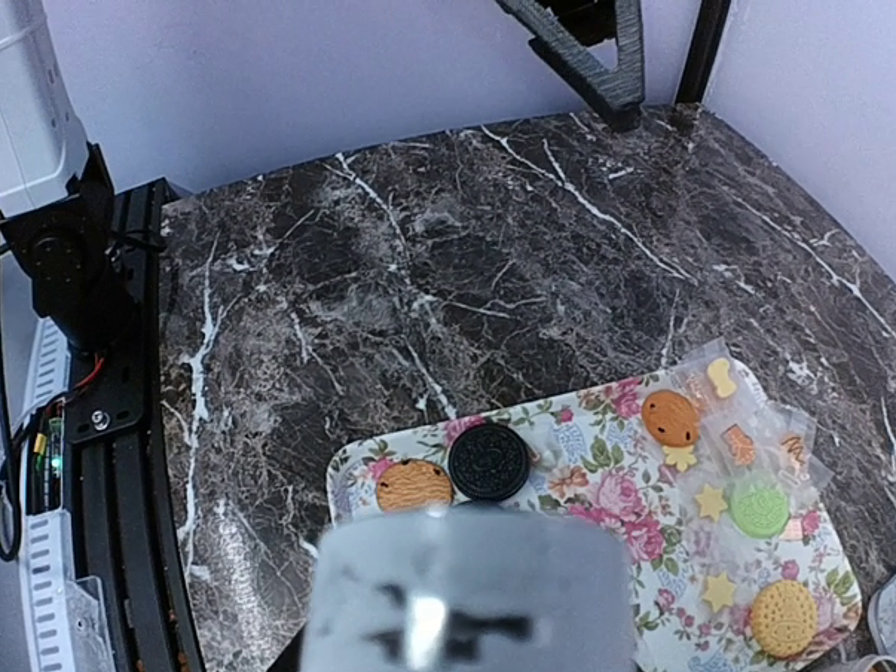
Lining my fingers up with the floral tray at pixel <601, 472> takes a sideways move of 8.8 cm right.
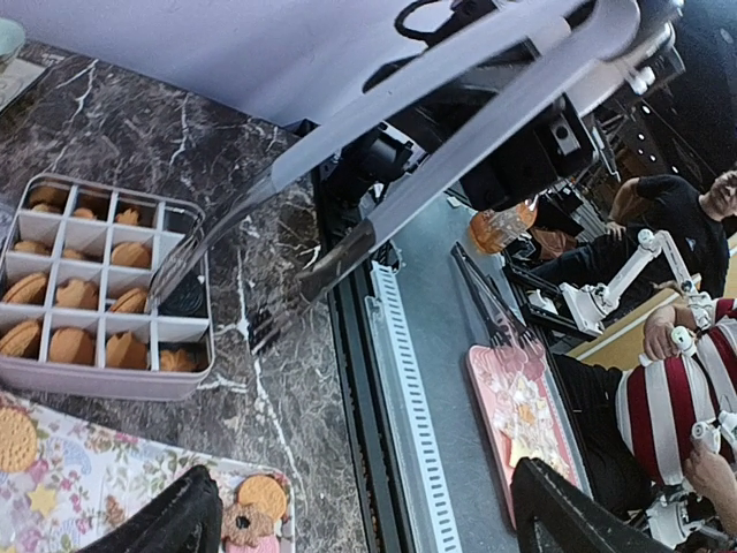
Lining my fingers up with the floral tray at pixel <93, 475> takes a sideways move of 19.9 cm left.
